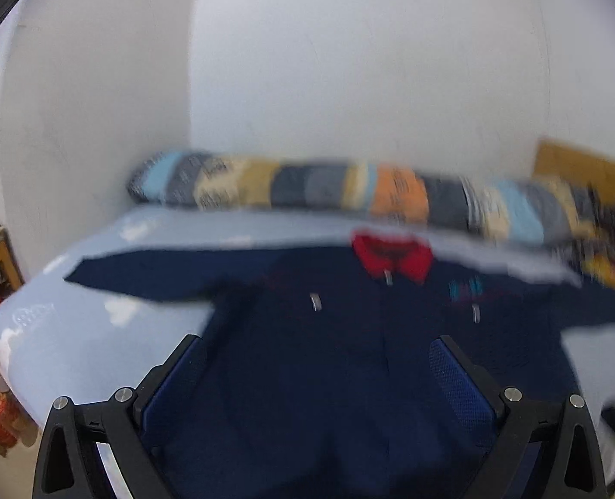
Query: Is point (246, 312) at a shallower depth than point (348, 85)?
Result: Yep
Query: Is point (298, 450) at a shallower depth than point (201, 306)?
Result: Yep
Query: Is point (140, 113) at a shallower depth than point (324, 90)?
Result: Yep
